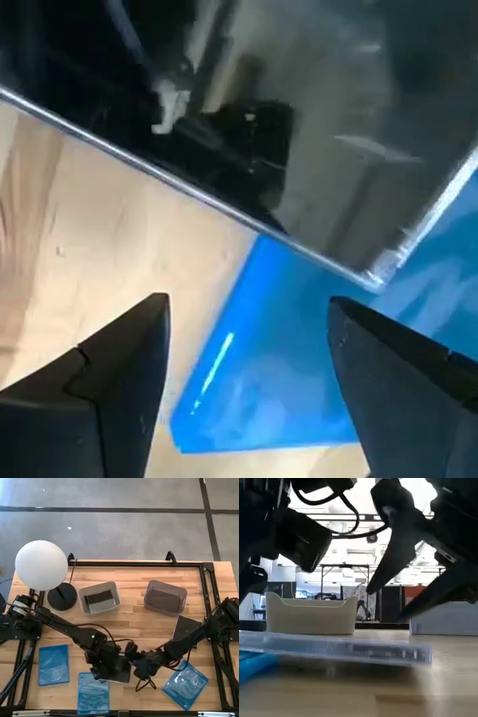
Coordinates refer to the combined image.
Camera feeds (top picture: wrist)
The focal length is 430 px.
Please report the distance between the lens and the case at <229, 133>. Give it in mm. Roughly is fine. Use a full sentence. -> Seen from the camera, the case at <229, 133> lies at a depth of 117 millimeters.
Could you work out how far sideways the hand has to go to line up with the case at <229, 133> in mm? Roughly is fine. Use a full sentence. -> Compared with the fingertips, the case at <229, 133> sits off to the side by 7 millimeters left.
